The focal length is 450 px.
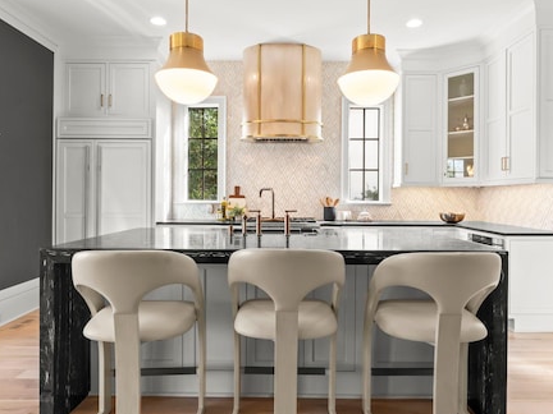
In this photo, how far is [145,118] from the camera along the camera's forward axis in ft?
15.7

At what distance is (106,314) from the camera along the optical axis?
2040 mm

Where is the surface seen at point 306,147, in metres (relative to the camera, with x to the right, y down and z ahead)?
(0.37, -0.73, 5.43)

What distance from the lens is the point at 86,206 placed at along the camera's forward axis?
475 centimetres

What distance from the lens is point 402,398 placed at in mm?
2497

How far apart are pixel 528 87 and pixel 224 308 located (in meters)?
3.29

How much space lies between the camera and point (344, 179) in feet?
17.7

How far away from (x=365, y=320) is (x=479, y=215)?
12.7 ft

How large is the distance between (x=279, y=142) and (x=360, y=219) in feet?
4.38

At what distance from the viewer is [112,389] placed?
2461mm

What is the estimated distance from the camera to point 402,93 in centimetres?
496

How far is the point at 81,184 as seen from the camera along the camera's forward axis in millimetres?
4762

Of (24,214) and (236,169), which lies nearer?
(24,214)

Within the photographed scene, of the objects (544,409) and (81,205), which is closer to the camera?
(544,409)

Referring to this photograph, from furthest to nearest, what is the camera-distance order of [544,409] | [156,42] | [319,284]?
[156,42]
[544,409]
[319,284]

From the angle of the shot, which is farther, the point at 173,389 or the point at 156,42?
the point at 156,42

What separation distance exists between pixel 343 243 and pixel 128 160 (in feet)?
10.4

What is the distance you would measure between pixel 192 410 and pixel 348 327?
3.07 feet

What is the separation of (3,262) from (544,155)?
477 cm

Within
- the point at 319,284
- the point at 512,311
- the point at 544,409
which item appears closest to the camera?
the point at 319,284

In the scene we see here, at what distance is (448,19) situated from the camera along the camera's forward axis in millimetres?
4116

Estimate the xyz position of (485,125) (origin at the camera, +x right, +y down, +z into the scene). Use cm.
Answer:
(216, -84, 454)

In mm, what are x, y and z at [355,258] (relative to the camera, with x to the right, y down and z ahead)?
(370, 242, 2086)
